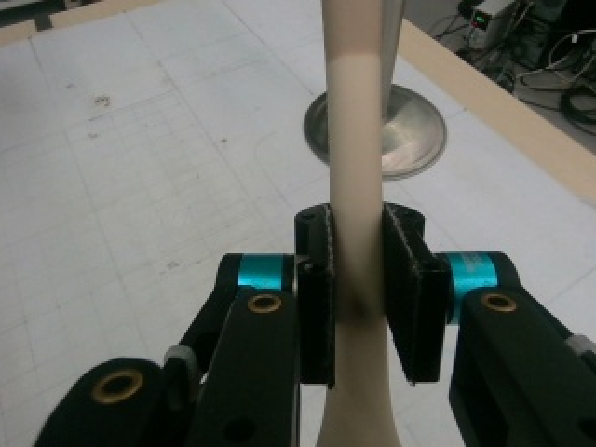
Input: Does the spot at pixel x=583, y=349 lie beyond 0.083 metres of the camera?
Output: No
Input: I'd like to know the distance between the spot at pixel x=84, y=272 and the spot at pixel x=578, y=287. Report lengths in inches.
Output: About 15.5 inches
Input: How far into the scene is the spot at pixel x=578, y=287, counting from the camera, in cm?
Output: About 31.0 centimetres
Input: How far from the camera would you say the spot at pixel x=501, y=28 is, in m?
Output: About 1.507 metres
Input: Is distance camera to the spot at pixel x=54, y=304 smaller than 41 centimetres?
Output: Yes
